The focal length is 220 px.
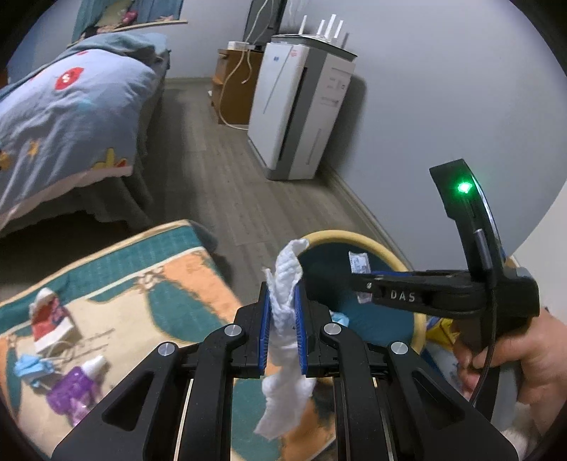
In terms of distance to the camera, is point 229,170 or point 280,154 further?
point 229,170

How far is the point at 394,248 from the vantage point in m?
0.692

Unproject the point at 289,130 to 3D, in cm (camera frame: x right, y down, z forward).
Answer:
(2.1, -38.2, 74.1)

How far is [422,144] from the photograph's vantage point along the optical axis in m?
0.526

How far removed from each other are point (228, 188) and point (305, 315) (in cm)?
76.8

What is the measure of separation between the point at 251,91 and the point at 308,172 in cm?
66.1

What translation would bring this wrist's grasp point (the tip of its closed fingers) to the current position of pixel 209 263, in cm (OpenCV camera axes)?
(-10.7, 0.7, 17.0)

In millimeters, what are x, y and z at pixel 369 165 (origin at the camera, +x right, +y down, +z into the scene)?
(319, -259, 745)

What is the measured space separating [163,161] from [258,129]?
0.457 meters

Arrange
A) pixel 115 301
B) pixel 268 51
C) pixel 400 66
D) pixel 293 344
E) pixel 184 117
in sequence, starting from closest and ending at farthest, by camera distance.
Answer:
pixel 293 344 < pixel 115 301 < pixel 400 66 < pixel 268 51 < pixel 184 117

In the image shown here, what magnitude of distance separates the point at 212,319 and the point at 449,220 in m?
0.634

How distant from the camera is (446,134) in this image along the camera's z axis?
44.1 cm

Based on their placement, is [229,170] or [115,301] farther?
[229,170]

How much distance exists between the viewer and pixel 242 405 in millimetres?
184

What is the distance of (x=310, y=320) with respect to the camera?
0.275ft

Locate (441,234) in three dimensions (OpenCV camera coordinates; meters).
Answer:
(0.466, 0.000, 0.524)

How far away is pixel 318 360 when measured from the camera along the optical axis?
0.064 m

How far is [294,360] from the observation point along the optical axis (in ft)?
0.384

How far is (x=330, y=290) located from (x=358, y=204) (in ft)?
1.542

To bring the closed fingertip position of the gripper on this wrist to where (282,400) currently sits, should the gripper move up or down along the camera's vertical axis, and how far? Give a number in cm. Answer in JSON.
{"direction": "down", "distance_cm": 7.2}

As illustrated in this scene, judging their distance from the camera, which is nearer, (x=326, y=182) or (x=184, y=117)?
(x=326, y=182)

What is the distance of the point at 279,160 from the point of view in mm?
833

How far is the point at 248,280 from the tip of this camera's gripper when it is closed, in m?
0.450

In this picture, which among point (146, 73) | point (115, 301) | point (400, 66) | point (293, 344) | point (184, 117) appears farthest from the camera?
point (184, 117)

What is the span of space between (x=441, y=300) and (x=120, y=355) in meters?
0.318

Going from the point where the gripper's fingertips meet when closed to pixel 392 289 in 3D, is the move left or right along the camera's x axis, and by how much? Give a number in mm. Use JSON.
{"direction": "right", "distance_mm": 71}

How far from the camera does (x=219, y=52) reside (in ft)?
3.528
